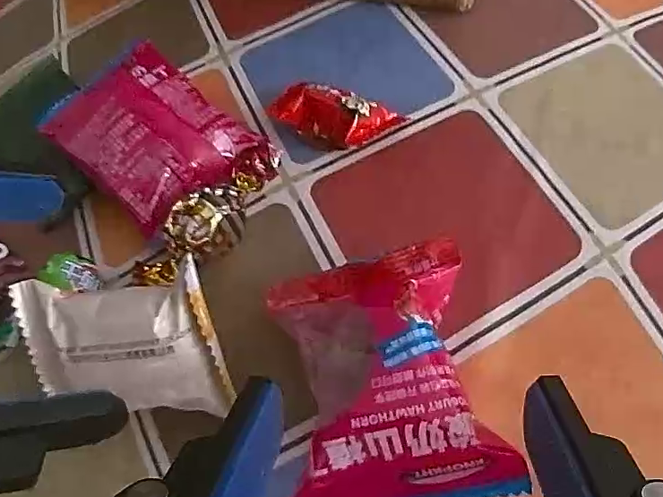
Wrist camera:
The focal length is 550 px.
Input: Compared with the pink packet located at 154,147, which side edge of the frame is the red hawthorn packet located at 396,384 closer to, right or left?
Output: Right.
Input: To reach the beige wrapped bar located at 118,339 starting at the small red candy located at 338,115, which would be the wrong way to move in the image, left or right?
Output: Right.
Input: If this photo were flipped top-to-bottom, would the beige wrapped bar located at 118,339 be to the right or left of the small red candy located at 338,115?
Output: Left.
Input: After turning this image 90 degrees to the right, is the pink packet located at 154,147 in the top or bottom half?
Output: Top.
